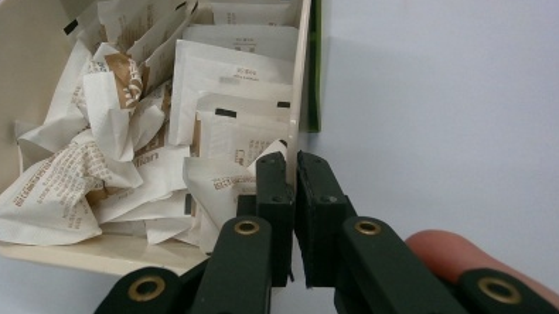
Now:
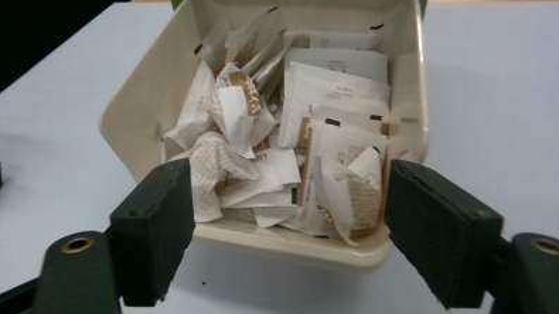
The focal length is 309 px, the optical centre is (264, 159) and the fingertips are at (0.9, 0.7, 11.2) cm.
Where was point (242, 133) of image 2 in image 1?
[115, 131]
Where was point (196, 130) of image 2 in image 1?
[69, 129]
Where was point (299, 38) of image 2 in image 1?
[204, 13]
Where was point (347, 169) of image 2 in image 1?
[244, 170]
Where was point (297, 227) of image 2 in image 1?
[193, 241]
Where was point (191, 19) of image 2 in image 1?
out of view
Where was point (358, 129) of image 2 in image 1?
[263, 119]
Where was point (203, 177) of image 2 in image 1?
[65, 189]
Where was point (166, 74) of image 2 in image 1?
[18, 58]
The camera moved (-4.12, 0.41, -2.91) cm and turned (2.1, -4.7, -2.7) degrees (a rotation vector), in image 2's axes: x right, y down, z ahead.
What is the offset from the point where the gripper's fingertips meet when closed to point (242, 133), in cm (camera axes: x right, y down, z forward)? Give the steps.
In image 1: (115, 131)
Lens distortion: small
Corrected for the turn = (115, 131) rotated by (-2.1, 4.7, 2.7) degrees = (147, 137)
Parallax in x = 147 - 242 = -95 px
Pixels from centre = 147 - 264 = -117 px
Depth = (focal length * move right - pixels from centre * move ahead) / parallax = (309 * (-4.12) - (-117) * (-2.91)) / (-95) = (-1273.08 - 340.47) / (-95) = -1613.55 / (-95) = 17.0 cm
Right of the camera = (x - centre x) * depth / focal length = (242 - 264) * 17.0 / 309 = -1.2 cm
Down from the camera = (y - centre y) * depth / focal length = (133 - 159) * 17.0 / 309 = -1.4 cm
Offset = (right, down, depth) - fingertips = (-1.2, -1.4, 17.0) - (0.9, 0.7, 11.2) = (-2.1, -2.1, 5.8) cm
Between the fingers? no
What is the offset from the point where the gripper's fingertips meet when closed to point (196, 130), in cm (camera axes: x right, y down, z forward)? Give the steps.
In image 1: (69, 129)
Lens distortion: small
Corrected for the turn = (69, 129) rotated by (-2.1, 4.7, 2.7) degrees = (105, 133)
Parallax in x = 105 - 196 = -91 px
Pixels from centre = 105 - 264 = -159 px
Depth = (focal length * move right - pixels from centre * move ahead) / parallax = (309 * (-4.12) - (-159) * (-2.91)) / (-91) = (-1273.08 - 462.69) / (-91) = -1735.77 / (-91) = 19.1 cm
Right of the camera = (x - centre x) * depth / focal length = (196 - 264) * 19.1 / 309 = -4.2 cm
Down from the camera = (y - centre y) * depth / focal length = (130 - 159) * 19.1 / 309 = -1.8 cm
Offset = (right, down, depth) - fingertips = (-4.2, -1.8, 19.1) - (0.9, 0.7, 11.2) = (-5.1, -2.5, 7.9) cm
Between the fingers? no
